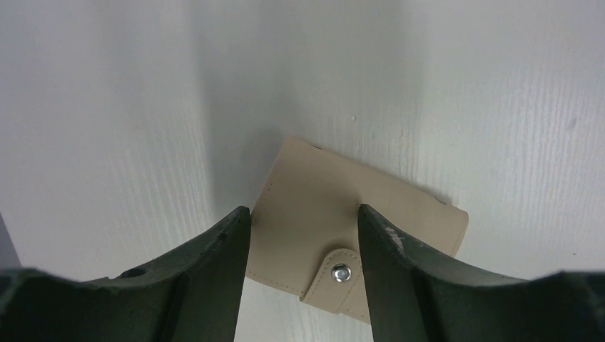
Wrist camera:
Tell me the distance from the camera to the spot at (377, 152). roughly 0.16 metres
Judging from the image, how far is the spot at (304, 268) from the spot at (335, 206)? roughly 0.03 metres
Checking: how far is the spot at (241, 310) from my camera right now? roughly 0.19 metres
Between the spot at (553, 182) and the spot at (175, 21), what's closest to the camera? the spot at (175, 21)
how far away is the spot at (11, 221) from the camera in this shot roughly 0.17 metres
Could you estimate how far the spot at (304, 268) is from the camera? roughly 0.15 metres
Checking: how far is the spot at (335, 206) from my camera right now? roughly 0.15 metres
